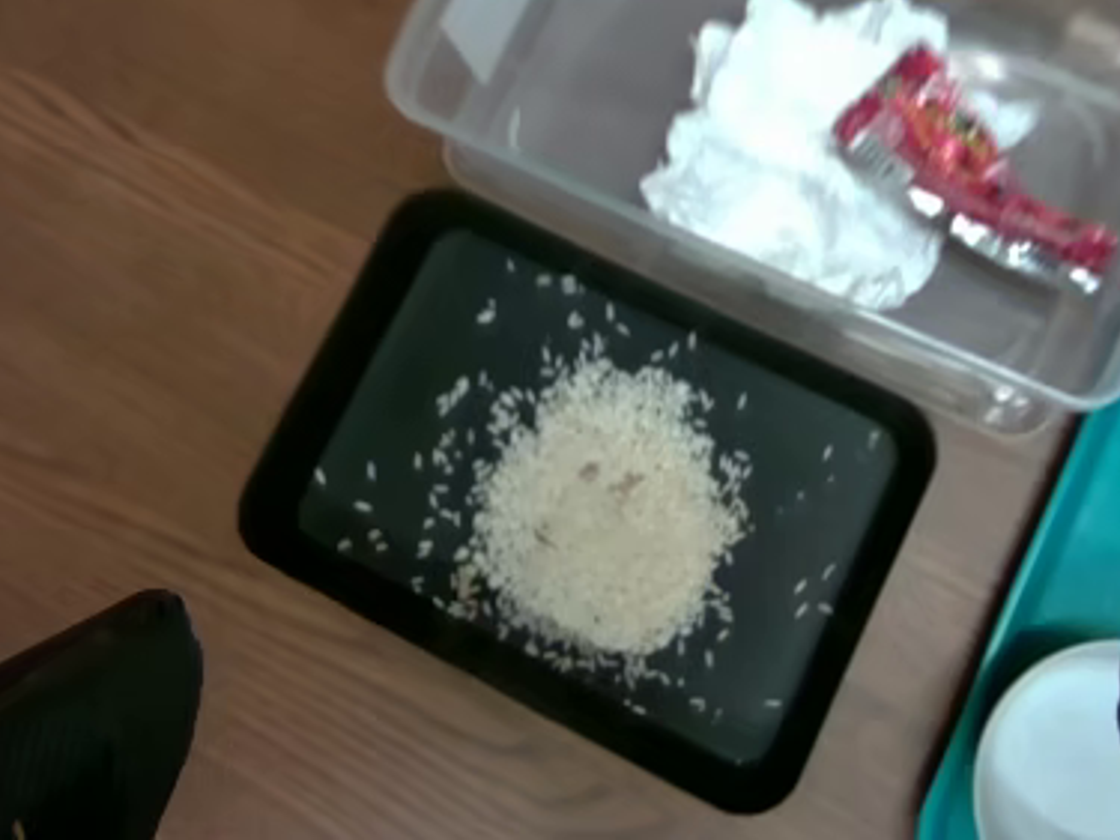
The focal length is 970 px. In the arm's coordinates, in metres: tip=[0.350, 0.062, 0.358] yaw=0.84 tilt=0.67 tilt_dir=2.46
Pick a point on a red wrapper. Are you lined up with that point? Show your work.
Red wrapper: pixel (912, 133)
Spot straight below the gripper: (694, 545)
Error right in the picture ≈ 0.102 m
Error up in the picture ≈ 0.186 m
Picture right, in the arm's axes = (cos(yaw), sin(yaw)) = (cos(0.84), sin(0.84)) = (0.667, 0.745)
Picture up, in the arm's axes = (-sin(yaw), cos(yaw)) = (-0.745, 0.667)
Move = error right × picture right + error up × picture up = 0.102 × (0.667, 0.745) + 0.186 × (-0.745, 0.667) = (-0.071, 0.200) m
Goal = tip + move = (0.350, 0.062) + (-0.071, 0.200) = (0.279, 0.262) m
Length of the move = √((-0.071)² + 0.200²) = 0.212 m
Lined up (within 0.02 m)? 0.212 ≥ 0.02, so no
